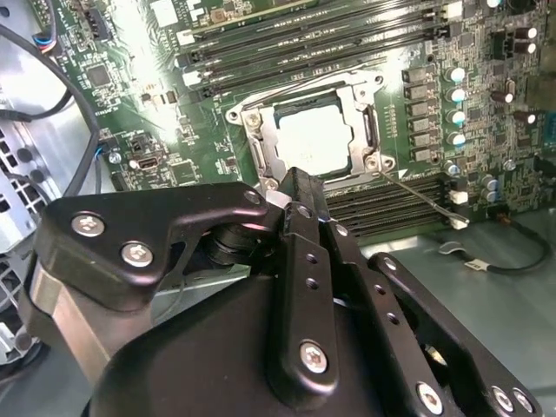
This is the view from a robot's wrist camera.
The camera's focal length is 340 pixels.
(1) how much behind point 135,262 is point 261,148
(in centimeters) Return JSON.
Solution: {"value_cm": 16.3}
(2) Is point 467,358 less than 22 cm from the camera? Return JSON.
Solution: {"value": true}
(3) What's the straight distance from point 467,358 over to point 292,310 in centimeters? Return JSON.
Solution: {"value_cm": 5.4}
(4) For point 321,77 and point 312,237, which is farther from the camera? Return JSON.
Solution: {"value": "point 321,77"}
